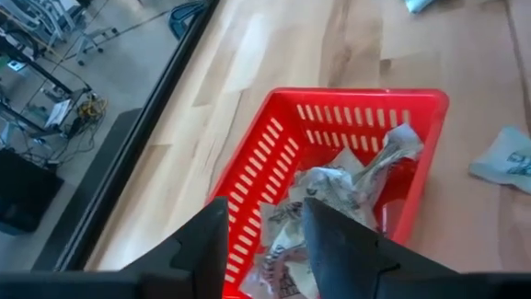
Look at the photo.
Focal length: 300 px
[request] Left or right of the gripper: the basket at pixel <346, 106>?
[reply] right
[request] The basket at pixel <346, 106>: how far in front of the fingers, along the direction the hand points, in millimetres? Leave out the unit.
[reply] 92
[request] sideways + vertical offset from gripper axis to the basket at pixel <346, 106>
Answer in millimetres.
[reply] right 58 and up 22
